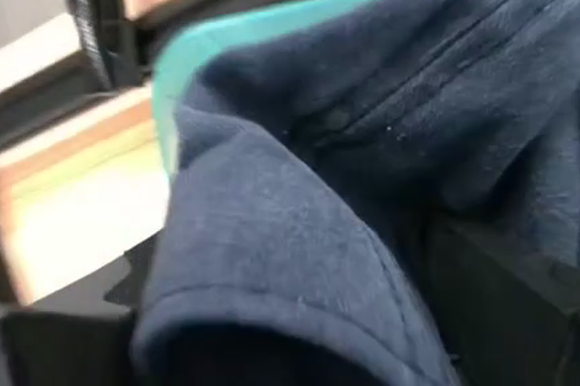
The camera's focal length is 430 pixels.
offset to the cloth at 304,213, gripper frame: 0.8 cm left / 2.0 cm up / 3.0 cm back
gripper lateral delta to the hat at 263,253: 1.5 cm left
